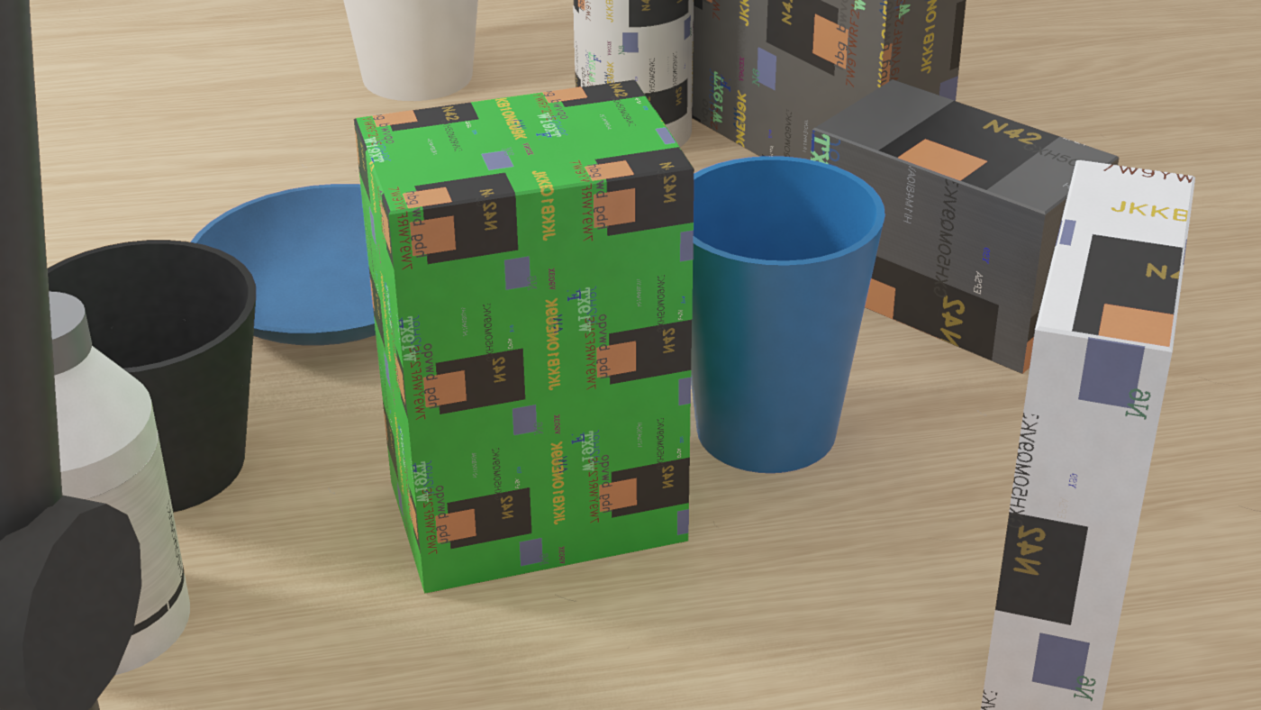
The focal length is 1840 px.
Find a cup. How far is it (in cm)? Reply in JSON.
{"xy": [777, 310], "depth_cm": 66.4}
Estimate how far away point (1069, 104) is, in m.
0.975
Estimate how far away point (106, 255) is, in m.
0.716
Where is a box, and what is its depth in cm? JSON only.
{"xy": [957, 213], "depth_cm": 75.6}
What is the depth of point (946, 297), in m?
0.781
